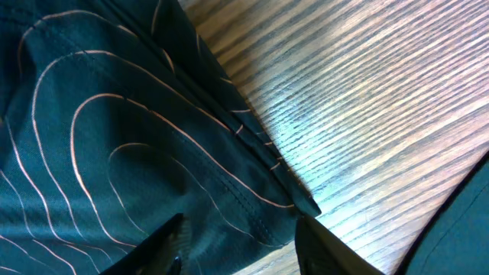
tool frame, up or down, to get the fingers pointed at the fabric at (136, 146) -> Up.
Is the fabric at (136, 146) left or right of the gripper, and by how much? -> 4 cm to the left.
